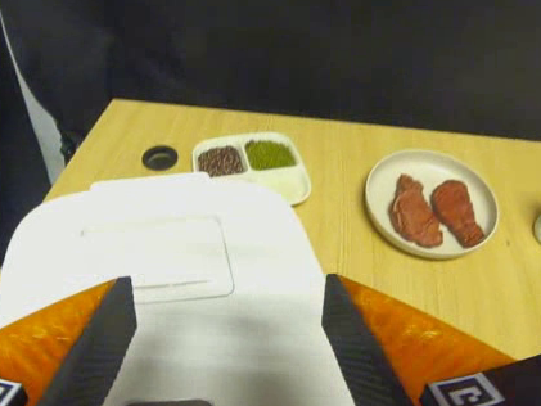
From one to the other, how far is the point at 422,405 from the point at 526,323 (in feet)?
1.500

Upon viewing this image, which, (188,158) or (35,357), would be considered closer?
(35,357)

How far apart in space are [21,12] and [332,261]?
89.6 centimetres

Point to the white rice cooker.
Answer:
(176, 275)

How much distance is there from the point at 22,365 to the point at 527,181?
0.730m

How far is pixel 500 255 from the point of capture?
1.649 ft

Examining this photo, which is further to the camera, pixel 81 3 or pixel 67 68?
pixel 67 68

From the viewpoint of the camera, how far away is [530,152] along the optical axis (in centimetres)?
66.9

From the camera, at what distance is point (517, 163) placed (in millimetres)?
647

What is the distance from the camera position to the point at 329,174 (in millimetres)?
630

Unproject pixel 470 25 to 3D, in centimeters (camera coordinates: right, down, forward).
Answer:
(34.9, -31.7, 57.1)

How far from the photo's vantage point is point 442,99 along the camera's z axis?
71.0 centimetres

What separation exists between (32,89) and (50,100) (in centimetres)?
6.4

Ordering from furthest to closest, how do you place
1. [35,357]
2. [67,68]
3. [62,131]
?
[62,131] → [67,68] → [35,357]

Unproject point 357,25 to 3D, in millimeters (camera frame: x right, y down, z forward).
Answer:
(154, -328, 614)

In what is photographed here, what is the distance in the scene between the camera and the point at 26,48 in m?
0.816

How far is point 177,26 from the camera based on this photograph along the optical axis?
0.700 m

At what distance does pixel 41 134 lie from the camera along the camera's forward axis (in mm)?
1106
